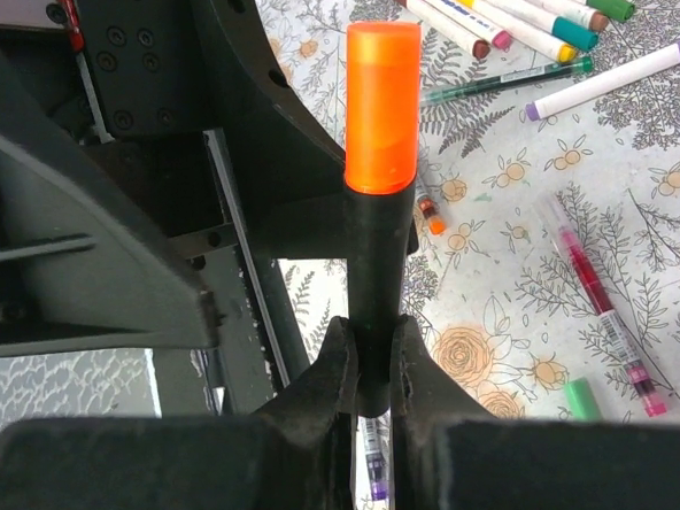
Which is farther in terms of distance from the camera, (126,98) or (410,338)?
(126,98)

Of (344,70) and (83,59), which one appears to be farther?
(344,70)

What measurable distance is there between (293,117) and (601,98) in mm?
240

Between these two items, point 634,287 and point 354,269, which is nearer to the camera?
point 354,269

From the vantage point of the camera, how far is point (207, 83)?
0.185m

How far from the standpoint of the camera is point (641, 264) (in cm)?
26.9

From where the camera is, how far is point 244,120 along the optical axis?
17.3cm

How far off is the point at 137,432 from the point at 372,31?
0.085 metres

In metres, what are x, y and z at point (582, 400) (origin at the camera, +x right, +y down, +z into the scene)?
(0.133, 0.080, 0.260)

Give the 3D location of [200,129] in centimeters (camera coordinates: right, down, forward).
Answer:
(-5.0, -4.5, 18.3)

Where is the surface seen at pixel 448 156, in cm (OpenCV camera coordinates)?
(7.9, -7.1, 35.7)

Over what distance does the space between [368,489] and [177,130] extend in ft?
0.437

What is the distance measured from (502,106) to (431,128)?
0.178 feet

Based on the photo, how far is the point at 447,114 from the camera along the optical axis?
36.7 centimetres

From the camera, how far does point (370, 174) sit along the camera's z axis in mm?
107

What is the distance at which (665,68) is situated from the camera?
0.287 meters

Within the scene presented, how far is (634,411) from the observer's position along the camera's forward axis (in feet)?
0.827

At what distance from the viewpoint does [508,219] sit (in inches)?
12.58

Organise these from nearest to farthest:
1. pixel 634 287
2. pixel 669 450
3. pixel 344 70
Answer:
pixel 669 450
pixel 634 287
pixel 344 70

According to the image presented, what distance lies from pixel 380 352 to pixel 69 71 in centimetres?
13.8

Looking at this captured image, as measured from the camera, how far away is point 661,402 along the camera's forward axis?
241 millimetres

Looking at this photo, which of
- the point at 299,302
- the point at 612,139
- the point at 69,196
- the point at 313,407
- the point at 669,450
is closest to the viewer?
the point at 669,450

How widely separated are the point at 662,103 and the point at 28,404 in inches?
25.68
